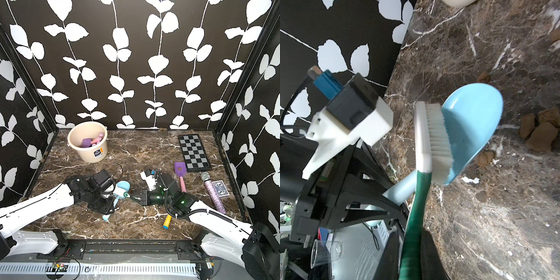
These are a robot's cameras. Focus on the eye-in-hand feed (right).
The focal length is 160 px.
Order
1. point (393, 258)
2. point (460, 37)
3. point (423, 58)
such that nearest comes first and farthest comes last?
point (393, 258), point (460, 37), point (423, 58)

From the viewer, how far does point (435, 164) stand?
0.386 feet

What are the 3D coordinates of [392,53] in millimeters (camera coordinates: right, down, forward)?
(-110, -312, 636)

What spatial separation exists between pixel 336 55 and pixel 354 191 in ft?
1.813

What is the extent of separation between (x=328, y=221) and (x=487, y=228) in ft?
0.653

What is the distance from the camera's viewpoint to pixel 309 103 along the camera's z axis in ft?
1.798

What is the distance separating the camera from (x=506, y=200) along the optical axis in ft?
0.702

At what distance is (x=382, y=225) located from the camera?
0.423m

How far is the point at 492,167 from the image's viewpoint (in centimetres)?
23.7

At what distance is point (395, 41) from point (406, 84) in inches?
9.54

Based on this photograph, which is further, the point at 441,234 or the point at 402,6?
the point at 402,6

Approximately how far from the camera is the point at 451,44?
1.206ft

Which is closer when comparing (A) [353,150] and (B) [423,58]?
(A) [353,150]

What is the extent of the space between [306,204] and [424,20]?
53.9 centimetres

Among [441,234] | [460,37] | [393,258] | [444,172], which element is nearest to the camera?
[393,258]

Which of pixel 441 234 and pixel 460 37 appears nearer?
pixel 441 234

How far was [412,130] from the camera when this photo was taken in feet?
1.363

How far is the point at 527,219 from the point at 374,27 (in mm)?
662

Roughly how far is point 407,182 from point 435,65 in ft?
1.009

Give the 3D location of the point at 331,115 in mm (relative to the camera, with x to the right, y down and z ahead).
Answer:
(-69, -18, 122)

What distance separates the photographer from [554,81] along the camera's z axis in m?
0.205

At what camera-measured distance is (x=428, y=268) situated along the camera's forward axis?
0.065 meters

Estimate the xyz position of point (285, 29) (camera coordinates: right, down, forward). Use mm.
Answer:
(-399, -303, 459)
